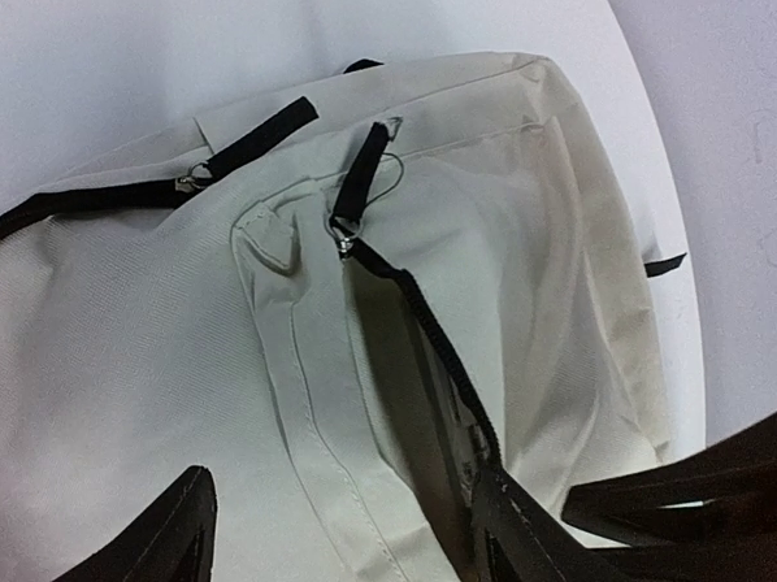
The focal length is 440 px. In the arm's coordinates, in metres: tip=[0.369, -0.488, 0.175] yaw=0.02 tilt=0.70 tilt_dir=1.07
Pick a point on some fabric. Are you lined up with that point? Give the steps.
Fabric: at (129, 348)
Where the gripper would land if lowered vertically: (278, 422)
Gap right in the image ≈ -0.057 m
Gap up in the image ≈ 0.027 m
Image right, in the arm's axes = (cos(yaw), sin(yaw)) = (cos(0.02), sin(0.02)) = (1.000, 0.020)
Image up, in the arm's axes = (-sin(yaw), cos(yaw)) = (-0.020, 1.000)
Move = gap right * image right + gap up * image up = -0.057 * (1.000, 0.020) + 0.027 * (-0.020, 1.000) = (-0.058, 0.026) m
Goal = tip + move = (0.369, -0.488) + (-0.058, 0.026) = (0.311, -0.462) m
Length of the move = sqrt((-0.058)^2 + 0.026^2) = 0.064 m
Lined up (within 0.02 m)? 0.064 >= 0.02, so no
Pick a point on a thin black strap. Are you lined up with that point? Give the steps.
Thin black strap: at (299, 113)
Where the gripper would land if lowered vertically: (278, 422)
Gap right in the image ≈ 0.004 m
Gap up in the image ≈ 0.123 m
Image right, in the arm's axes = (cos(yaw), sin(yaw)) = (cos(0.02), sin(0.02)) = (1.000, 0.020)
Image up, in the arm's axes = (-sin(yaw), cos(yaw)) = (-0.020, 1.000)
Move = gap right * image right + gap up * image up = 0.004 * (1.000, 0.020) + 0.123 * (-0.020, 1.000) = (0.002, 0.123) m
Goal = tip + move = (0.369, -0.488) + (0.002, 0.123) = (0.371, -0.365) m
Length of the move = sqrt(0.002^2 + 0.123^2) = 0.123 m
Lined up (within 0.02 m)? 0.123 >= 0.02, so no
